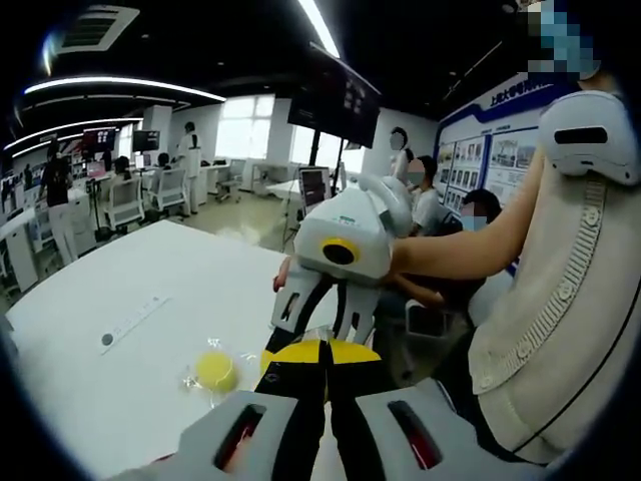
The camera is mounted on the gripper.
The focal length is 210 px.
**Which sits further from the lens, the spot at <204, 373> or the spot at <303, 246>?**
The spot at <204, 373> lies farther out.

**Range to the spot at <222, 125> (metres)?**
The spot at <222, 125> sits about 4.733 meters away.

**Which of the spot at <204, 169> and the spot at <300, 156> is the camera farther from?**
I think the spot at <300, 156>.

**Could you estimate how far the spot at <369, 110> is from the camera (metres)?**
0.935 meters from the camera.

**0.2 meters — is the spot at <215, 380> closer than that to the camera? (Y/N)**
N.

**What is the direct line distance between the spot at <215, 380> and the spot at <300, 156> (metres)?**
Straight line: 5.043 meters.

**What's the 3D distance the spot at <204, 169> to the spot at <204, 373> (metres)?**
Just about 4.313 meters.

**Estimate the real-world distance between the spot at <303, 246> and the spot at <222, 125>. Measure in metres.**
roughly 6.205 meters

